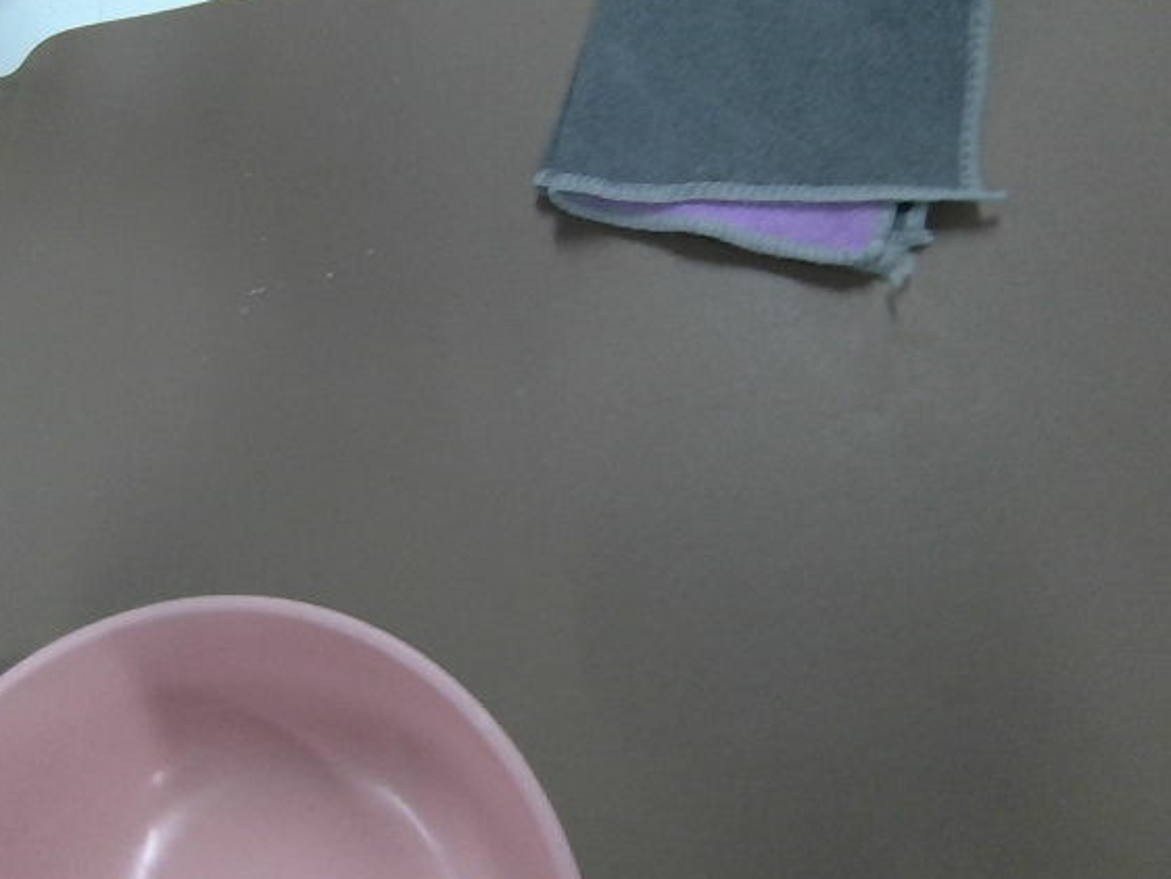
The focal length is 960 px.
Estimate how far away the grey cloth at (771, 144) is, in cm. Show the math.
Actual size ≈ 13.1 cm
Edge pixels: (550, 144), (977, 144)
Apparent size = 977 − 550 = 427 px
Depth = focal length × actual size / apparent size = 960 × 13.1 / 427 = 29.5 cm
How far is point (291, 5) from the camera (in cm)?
37.8
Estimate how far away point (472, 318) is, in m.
0.321
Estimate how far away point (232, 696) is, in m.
0.206
